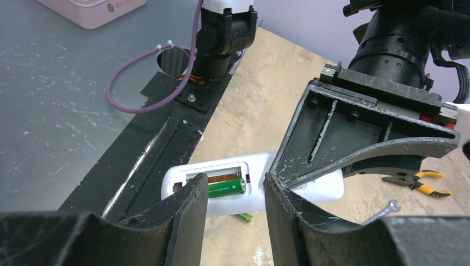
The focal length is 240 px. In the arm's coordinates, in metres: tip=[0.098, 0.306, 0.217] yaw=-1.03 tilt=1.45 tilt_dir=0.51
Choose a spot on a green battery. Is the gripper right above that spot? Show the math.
Green battery: at (224, 188)
Spot straight below the gripper: (221, 200)
Error right in the picture ≈ 0.001 m
Error up in the picture ≈ 0.007 m
Picture right, in the arm's axes = (cos(yaw), sin(yaw)) = (cos(-1.03), sin(-1.03)) = (0.515, -0.857)
Picture up, in the arm's axes = (-sin(yaw), cos(yaw)) = (0.857, 0.515)
Move = error right × picture right + error up × picture up = 0.001 × (0.515, -0.857) + 0.007 × (0.857, 0.515) = (0.007, 0.003) m
Target = tip + move = (0.098, 0.306) + (0.007, 0.003) = (0.105, 0.309) m
Distance to move = √(0.007² + 0.003²) = 0.008 m
Lined up (within 0.02 m)? 0.008 < 0.02, so yes
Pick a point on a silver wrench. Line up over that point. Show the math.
Silver wrench: at (392, 207)
Spot straight below the gripper: (221, 200)
Error right in the picture ≈ 0.354 m
Error up in the picture ≈ 0.086 m (as if seen from straight overhead; perspective puts the point's pixel below the landing spot)
Picture right, in the arm's axes = (cos(yaw), sin(yaw)) = (cos(-1.03), sin(-1.03)) = (0.515, -0.857)
Picture up, in the arm's axes = (-sin(yaw), cos(yaw)) = (0.857, 0.515)
Move = error right × picture right + error up × picture up = 0.354 × (0.515, -0.857) + 0.086 × (0.857, 0.515) = (0.256, -0.259) m
Target = tip + move = (0.098, 0.306) + (0.256, -0.259) = (0.354, 0.047) m
Distance to move = √(0.256² + (-0.259)²) = 0.364 m
Lined up before moving (within 0.02 m)? 0.364 ≥ 0.02, so no
